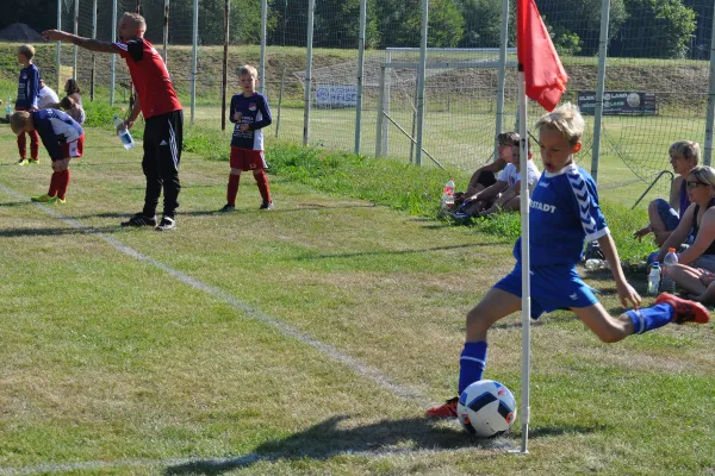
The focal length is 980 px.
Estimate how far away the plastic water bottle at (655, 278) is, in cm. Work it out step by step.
Endpoints: (655, 261), (653, 295)
Physical size ≈ 29.8 cm
Size in pixels = √((655 - 653)² + (295 - 261)²) = 34 px
Depth = focal length · physical size / size in pixels = 980 · 29.8 / 34 = 858.9 cm
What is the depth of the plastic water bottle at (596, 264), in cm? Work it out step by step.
Endpoints: (584, 265), (608, 265)
Physical size ≈ 23.6 cm
Size in pixels = 608 - 584 = 24 px
Depth = focal length · physical size / size in pixels = 980 · 23.6 / 24 = 963.7 cm
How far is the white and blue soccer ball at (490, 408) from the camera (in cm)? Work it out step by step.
Endpoints: (457, 408), (516, 408)
Physical size ≈ 30.3 cm
Size in pixels = 516 - 457 = 59 px
Depth = focal length · physical size / size in pixels = 980 · 30.3 / 59 = 503.3 cm
